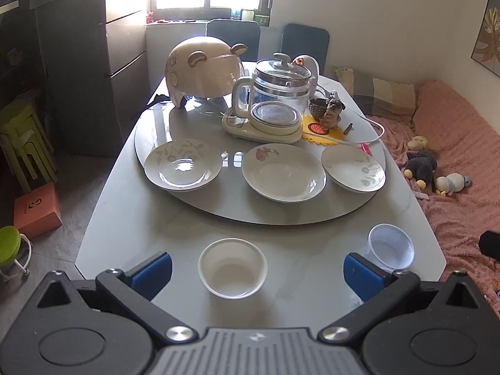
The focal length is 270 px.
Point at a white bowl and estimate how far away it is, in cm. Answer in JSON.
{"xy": [232, 272], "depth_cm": 48.7}
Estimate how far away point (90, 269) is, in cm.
44.5
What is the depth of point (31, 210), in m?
1.219
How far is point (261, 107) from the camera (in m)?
0.691
